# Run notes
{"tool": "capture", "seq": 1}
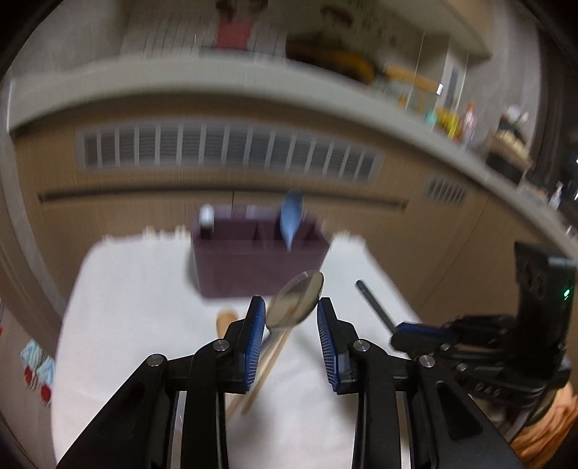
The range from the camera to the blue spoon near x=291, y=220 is 34.2 cm.
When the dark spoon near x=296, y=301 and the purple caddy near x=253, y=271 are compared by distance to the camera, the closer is the dark spoon.
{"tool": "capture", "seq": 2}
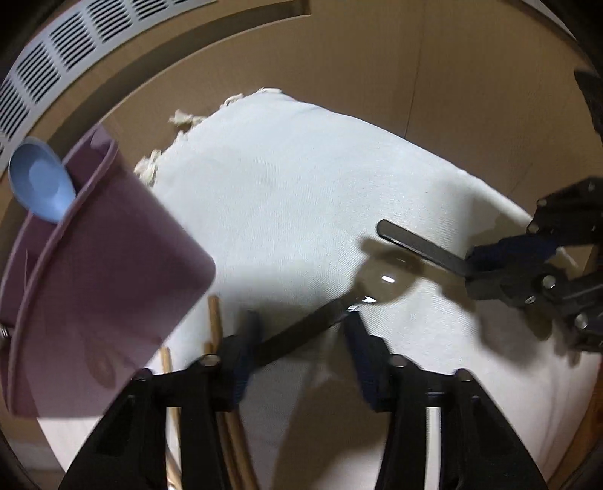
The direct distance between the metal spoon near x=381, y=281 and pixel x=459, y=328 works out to 5.8 cm.
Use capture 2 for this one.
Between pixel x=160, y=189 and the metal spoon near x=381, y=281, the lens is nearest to the metal spoon near x=381, y=281.
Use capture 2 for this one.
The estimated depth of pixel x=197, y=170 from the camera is 17.9 cm.
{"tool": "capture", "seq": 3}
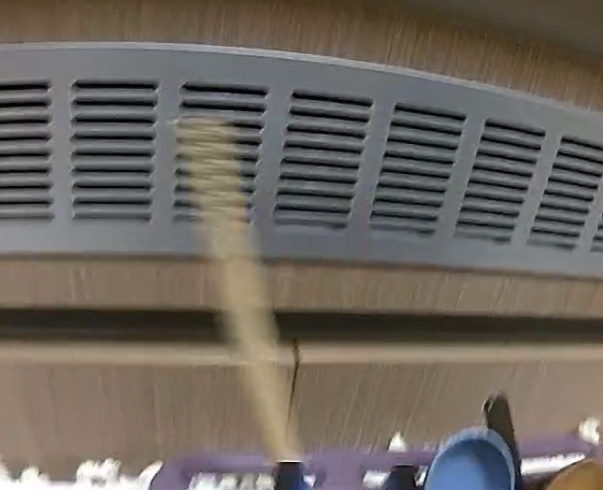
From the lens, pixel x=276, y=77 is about 17.8 cm away.
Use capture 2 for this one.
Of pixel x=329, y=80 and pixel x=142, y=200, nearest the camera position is pixel x=142, y=200.
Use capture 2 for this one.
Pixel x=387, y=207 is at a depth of 14.6 cm.
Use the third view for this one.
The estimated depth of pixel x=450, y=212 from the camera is 21.1 cm.
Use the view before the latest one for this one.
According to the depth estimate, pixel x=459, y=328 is 10.9 cm from the camera.
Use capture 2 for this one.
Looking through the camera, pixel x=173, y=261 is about 9.6 cm away.
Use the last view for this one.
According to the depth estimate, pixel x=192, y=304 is 21.3 cm from the camera.
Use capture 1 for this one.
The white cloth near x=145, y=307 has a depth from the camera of 26.2 cm.
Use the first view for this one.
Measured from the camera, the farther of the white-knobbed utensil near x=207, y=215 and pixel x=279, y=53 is pixel x=279, y=53.
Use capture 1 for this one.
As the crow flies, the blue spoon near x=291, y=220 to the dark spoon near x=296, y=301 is 22.1 cm.
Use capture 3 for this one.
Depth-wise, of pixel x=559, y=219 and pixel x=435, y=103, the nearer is pixel x=435, y=103.
